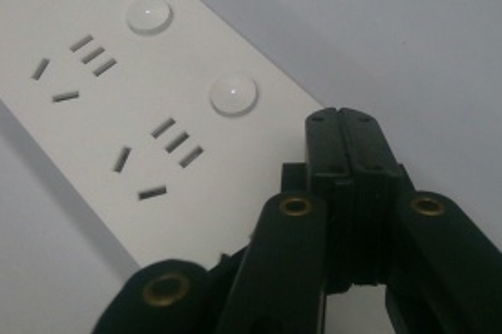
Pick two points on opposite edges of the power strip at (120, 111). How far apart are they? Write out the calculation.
Actual size ≈ 6.6 cm
Opposite edges: (57, 165), (227, 24)
Size in pixels = √((227 − 57)² + (165 − 24)²) = 221 px
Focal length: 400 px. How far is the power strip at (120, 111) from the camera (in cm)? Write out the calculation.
Depth = focal length × actual size / size in pixels = 400 × 6.6 / 221 = 11.9 cm
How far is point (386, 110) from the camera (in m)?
0.16
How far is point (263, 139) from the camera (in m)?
0.12
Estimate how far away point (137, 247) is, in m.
0.10
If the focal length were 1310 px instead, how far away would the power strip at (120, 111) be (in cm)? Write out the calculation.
Depth = focal length × actual size / size in pixels = 1310 × 6.6 / 221 = 39.1 cm
